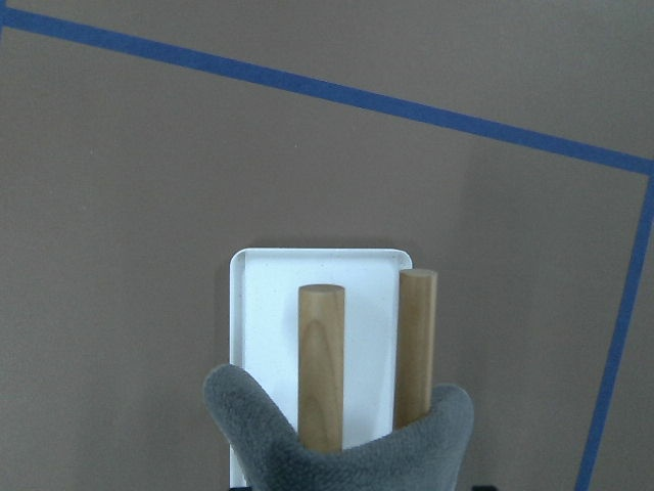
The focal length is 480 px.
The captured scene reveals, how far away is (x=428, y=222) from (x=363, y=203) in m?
0.043

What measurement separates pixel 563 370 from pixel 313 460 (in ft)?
0.783

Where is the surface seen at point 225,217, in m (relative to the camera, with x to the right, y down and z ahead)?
(-0.059, -0.018, 0.275)

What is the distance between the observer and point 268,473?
0.466ft

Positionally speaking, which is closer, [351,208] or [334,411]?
[334,411]

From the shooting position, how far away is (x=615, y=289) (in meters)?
0.315

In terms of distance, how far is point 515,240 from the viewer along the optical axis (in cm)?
30.1

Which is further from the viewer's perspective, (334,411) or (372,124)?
(372,124)

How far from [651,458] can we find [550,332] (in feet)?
0.414

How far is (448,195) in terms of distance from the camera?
292 mm

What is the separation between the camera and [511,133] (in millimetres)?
292

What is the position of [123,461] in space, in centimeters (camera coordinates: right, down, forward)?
(-12.1, 12.6, 28.1)

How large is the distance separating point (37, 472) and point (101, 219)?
0.500 ft

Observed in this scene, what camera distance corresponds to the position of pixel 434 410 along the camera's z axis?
0.563 feet

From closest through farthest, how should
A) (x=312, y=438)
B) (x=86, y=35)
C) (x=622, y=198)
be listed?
1. (x=312, y=438)
2. (x=86, y=35)
3. (x=622, y=198)

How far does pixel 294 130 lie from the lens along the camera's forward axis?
10.83 inches

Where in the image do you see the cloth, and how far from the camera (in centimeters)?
(353, 471), 13.9 centimeters

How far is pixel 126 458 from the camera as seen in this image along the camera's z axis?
0.921ft
